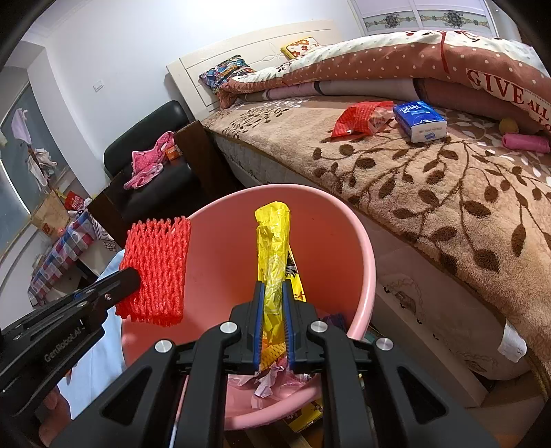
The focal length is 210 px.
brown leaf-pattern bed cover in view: yes
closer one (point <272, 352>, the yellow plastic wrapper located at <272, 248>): yellow plastic wrapper located at <272, 248>
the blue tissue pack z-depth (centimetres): 18
